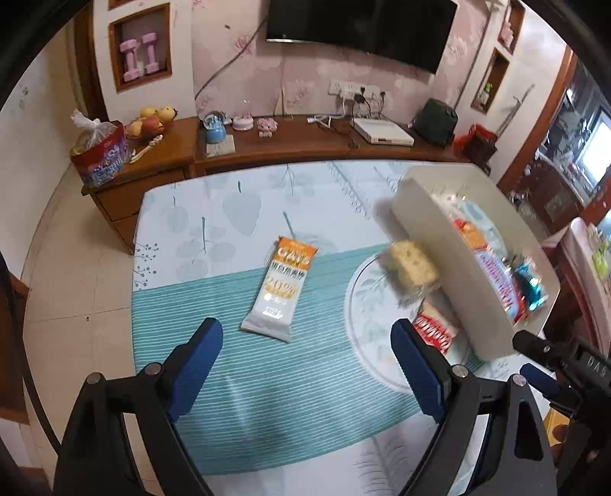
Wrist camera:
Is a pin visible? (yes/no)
no
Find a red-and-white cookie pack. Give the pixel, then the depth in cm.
(435, 334), 23.9 cm
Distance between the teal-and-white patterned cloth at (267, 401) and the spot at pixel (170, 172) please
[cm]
about 79.3 cm
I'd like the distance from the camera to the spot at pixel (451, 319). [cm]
about 26.5 cm
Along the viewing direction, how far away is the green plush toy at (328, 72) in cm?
not in this picture
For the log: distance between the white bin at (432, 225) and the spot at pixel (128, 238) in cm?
about 114.5 cm
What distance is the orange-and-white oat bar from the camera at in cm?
about 24.8 cm
